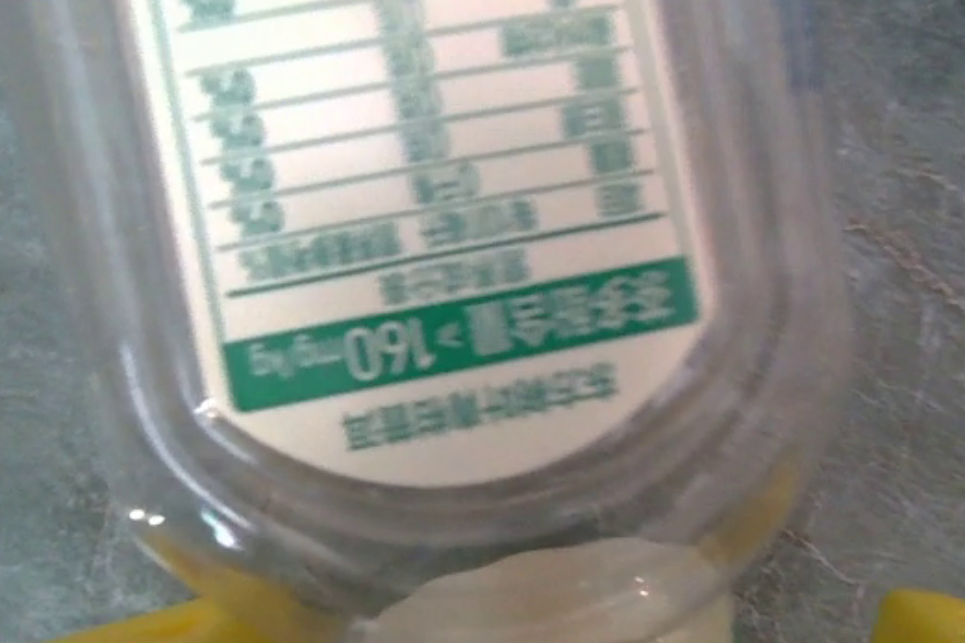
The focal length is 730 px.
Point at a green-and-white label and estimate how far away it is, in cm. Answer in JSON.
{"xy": [432, 199], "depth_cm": 4.2}
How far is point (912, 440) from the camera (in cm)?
11.3
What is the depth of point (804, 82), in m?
0.105
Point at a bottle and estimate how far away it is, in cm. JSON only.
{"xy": [445, 241], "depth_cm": 4.2}
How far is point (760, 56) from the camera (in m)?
0.104
